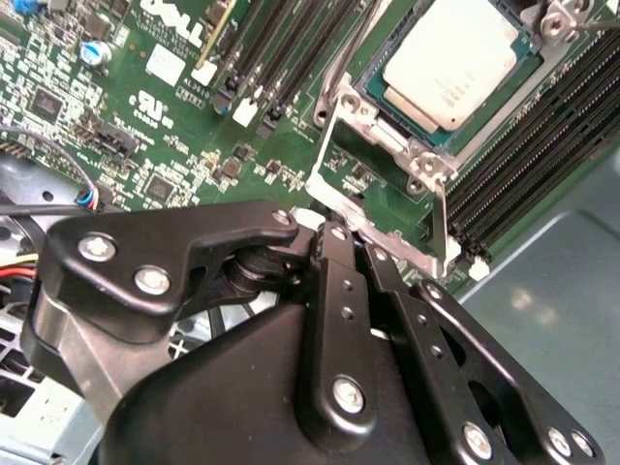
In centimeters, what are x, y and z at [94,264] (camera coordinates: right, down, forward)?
(-3.8, 0.6, 6.7)

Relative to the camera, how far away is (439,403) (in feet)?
0.231

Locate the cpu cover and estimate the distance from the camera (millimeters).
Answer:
(438, 218), 184 millimeters

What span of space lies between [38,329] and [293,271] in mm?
67

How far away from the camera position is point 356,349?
0.075m

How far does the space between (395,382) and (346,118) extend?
0.115 m

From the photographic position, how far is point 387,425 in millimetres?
69

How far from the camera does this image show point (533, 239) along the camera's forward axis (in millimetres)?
193

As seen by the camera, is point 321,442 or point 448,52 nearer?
point 321,442

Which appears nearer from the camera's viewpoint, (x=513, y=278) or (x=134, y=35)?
(x=134, y=35)

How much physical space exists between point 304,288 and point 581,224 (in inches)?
5.68

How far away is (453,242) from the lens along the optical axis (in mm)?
184

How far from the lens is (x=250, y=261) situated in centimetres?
11.1

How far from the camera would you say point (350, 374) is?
68 millimetres

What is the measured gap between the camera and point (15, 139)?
0.175 m

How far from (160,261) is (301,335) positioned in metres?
0.033

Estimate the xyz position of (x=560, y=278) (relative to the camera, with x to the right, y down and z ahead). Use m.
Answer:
(0.112, 0.021, 0.169)

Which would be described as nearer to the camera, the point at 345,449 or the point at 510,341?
the point at 345,449
